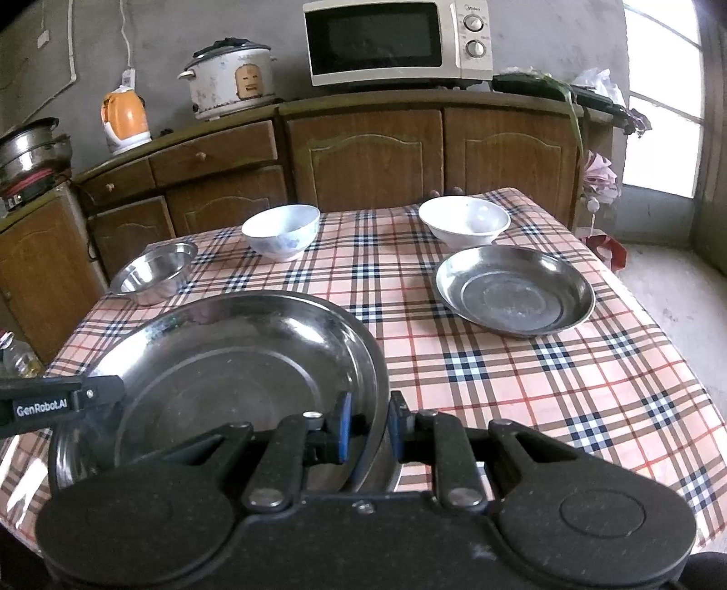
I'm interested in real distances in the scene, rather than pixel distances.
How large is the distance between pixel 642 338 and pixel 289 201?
815 mm

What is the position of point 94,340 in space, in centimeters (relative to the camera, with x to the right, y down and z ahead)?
(-42.4, 3.5, 40.8)

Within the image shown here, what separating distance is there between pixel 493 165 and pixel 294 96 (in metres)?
0.777

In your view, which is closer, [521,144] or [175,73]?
[521,144]

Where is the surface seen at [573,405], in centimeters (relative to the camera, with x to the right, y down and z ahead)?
(19.7, 8.3, 26.9)

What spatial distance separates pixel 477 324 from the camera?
343mm

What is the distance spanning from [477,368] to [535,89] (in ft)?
2.559

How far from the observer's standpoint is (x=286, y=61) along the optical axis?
3.083 feet

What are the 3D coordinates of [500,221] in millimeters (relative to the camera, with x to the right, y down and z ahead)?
(226, -162, 516)

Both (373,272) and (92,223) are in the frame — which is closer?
(373,272)

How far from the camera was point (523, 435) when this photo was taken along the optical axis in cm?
7.7

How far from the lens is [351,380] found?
0.165 meters

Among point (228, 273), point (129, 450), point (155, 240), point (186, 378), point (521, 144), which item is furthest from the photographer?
point (155, 240)

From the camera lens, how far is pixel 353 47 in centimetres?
63.5

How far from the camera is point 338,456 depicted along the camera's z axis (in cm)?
9.1

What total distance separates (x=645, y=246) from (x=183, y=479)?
2.135 metres

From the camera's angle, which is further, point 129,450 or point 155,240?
point 155,240

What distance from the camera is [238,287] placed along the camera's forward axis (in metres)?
0.490

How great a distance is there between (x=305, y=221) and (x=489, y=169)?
496mm

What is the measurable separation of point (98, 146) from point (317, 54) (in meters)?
1.199

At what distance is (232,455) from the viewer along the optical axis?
6.9 cm

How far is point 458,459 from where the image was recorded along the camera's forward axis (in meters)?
0.067

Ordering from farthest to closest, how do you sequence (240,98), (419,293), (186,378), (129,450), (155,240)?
(155,240) > (240,98) > (419,293) > (186,378) > (129,450)
